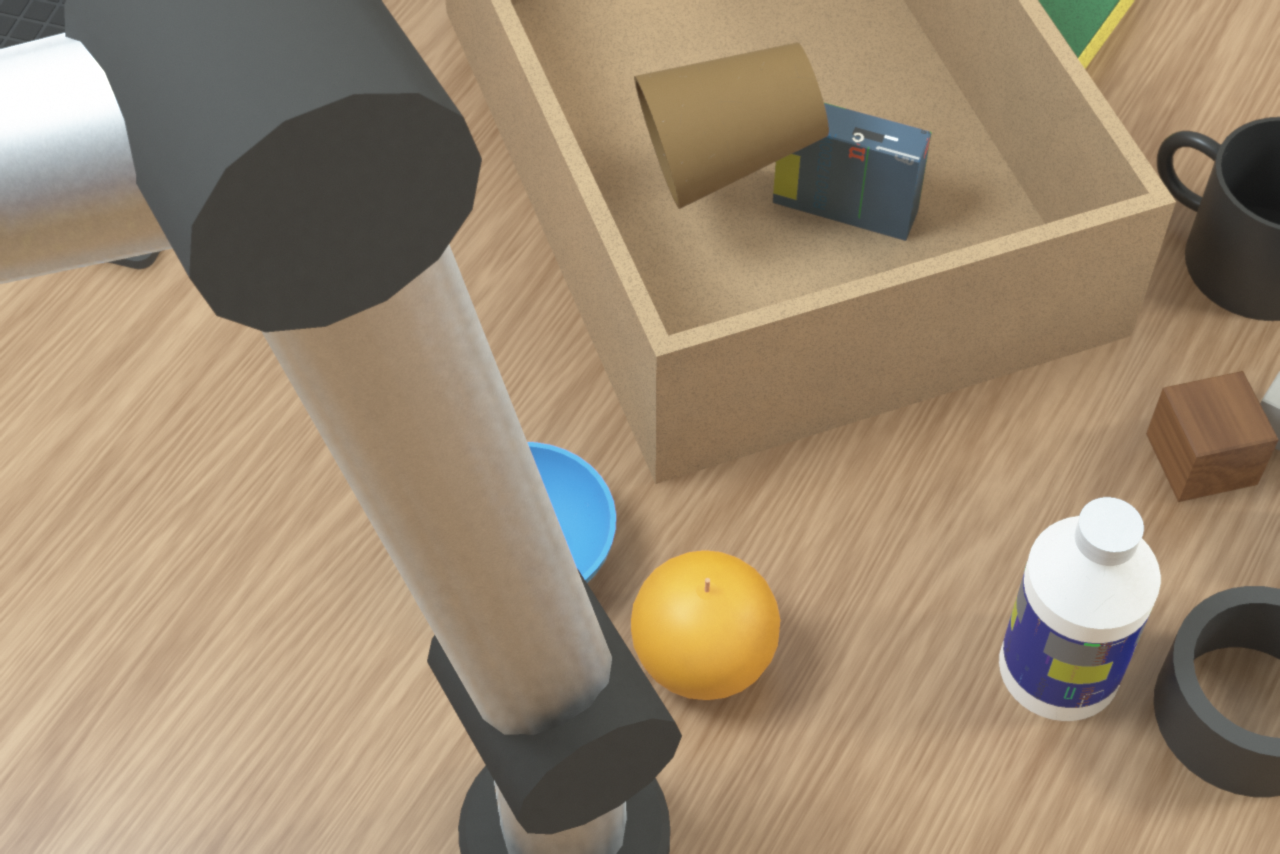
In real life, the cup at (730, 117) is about 4 in long.
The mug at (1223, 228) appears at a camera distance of 45 in.
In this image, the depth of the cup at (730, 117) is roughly 44 in.
